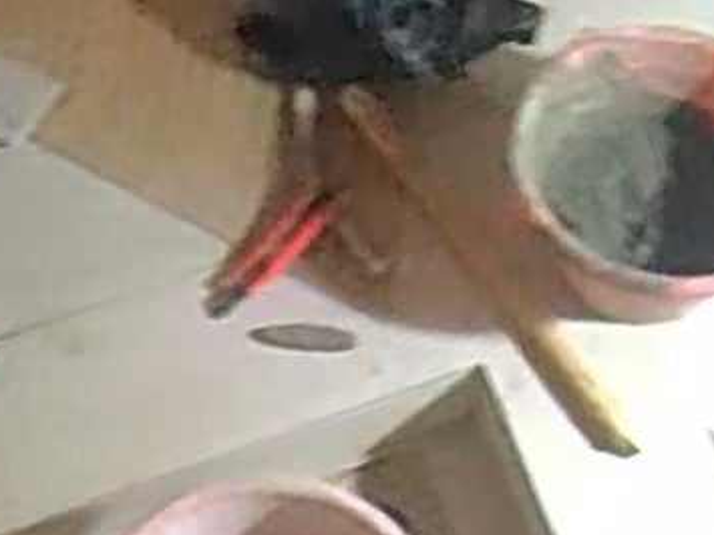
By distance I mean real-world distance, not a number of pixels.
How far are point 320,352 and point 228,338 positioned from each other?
0.082 meters

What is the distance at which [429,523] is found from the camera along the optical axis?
4.633 ft

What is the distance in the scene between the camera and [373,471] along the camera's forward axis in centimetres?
144.9

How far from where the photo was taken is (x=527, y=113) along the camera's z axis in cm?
133.2

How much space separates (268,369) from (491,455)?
0.709ft

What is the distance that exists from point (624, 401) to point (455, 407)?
18.2cm

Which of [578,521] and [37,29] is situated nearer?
[578,521]

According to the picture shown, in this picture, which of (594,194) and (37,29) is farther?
(37,29)

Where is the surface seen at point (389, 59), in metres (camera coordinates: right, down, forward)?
(0.030, -0.191, 1.447)

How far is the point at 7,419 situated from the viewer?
136.9 centimetres

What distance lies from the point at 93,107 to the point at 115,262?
0.537 ft

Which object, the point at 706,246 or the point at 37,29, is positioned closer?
the point at 706,246

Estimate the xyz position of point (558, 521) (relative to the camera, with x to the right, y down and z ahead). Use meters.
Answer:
(0.170, 0.215, 1.341)

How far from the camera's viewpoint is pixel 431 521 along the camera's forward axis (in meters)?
1.413

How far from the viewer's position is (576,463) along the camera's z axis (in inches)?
52.93

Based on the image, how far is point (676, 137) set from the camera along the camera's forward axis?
1.341 meters

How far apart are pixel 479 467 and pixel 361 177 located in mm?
280

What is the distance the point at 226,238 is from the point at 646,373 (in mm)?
395

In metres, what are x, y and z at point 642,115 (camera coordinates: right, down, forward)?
(0.246, -0.131, 1.348)

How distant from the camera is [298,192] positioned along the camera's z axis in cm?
143.5

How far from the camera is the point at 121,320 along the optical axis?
1.415 metres
